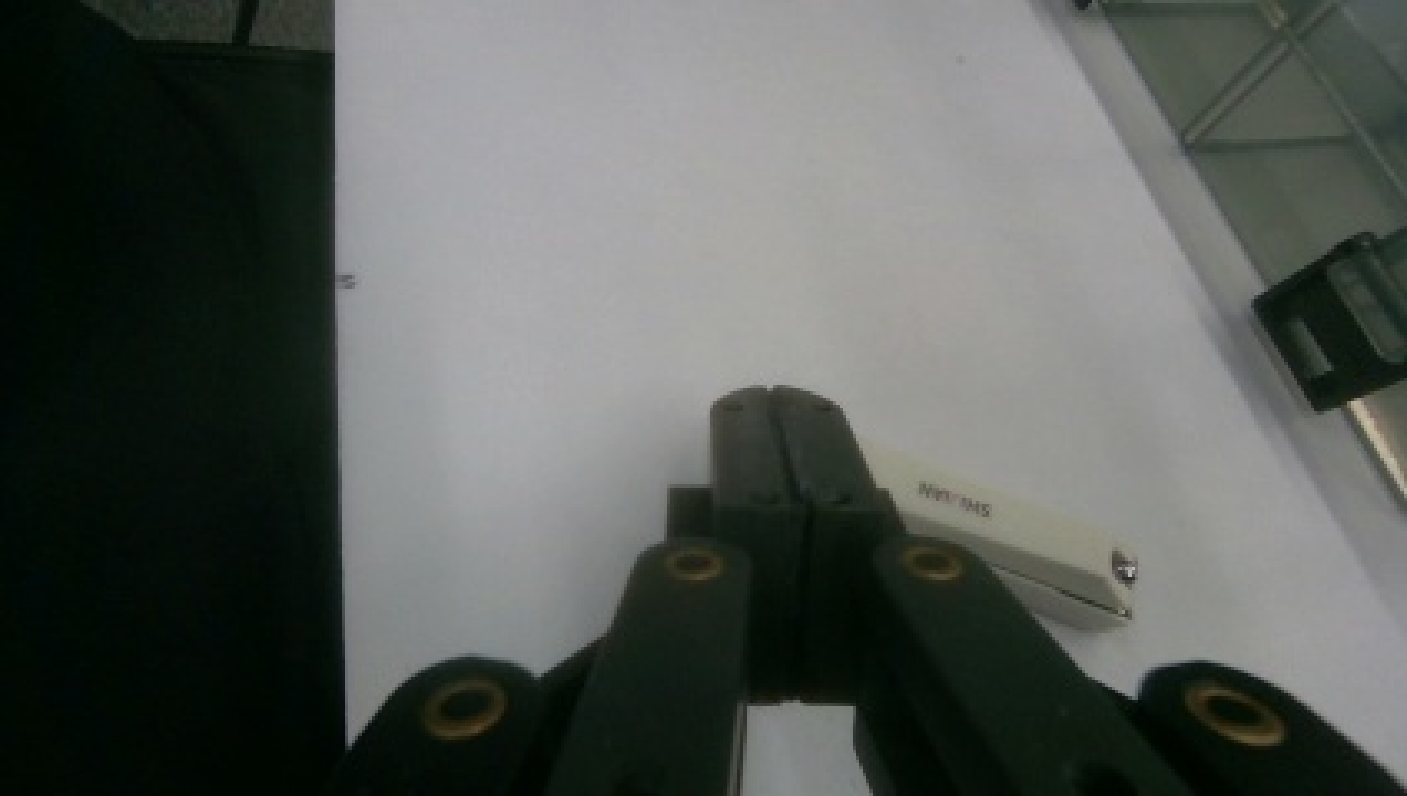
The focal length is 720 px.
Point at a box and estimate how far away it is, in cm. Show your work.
Location: (1338, 313)
Edge pixels: (1324, 258), (1388, 385)
Size in pixels = √((1388 - 1324)² + (385 - 258)²) = 142 px
Real size ≈ 2.6 cm
Distance = focal length × real size / size in pixels = 720 × 2.6 / 142 = 13.2 cm
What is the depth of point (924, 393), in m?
0.136
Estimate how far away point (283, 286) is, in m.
0.124
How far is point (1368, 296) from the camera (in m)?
0.132
